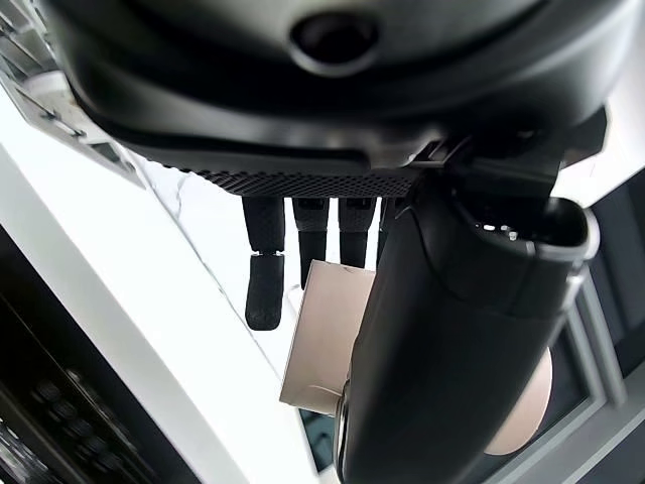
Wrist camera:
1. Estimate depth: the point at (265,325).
14.2cm
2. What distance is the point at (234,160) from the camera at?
6.8cm
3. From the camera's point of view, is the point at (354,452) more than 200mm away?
No
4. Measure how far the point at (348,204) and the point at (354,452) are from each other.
9.9cm
